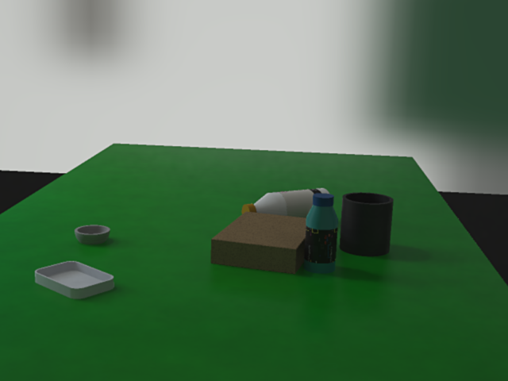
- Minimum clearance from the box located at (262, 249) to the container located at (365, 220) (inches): 1.4 in
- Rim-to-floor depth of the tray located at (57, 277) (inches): 0.5 in
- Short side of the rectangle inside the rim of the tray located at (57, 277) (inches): 2.5 in
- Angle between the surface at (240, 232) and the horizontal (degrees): 0°
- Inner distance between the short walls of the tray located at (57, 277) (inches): 3.8 in
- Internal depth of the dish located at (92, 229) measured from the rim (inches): 0.5 in
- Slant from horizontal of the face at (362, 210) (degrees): 90°
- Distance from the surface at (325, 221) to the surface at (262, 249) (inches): 3.9 in
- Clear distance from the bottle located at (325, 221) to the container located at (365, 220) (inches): 2.7 in
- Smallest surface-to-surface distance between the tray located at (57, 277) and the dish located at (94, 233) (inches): 4.6 in
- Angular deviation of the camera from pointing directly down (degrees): 77°
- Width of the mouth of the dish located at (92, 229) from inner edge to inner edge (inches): 1.8 in
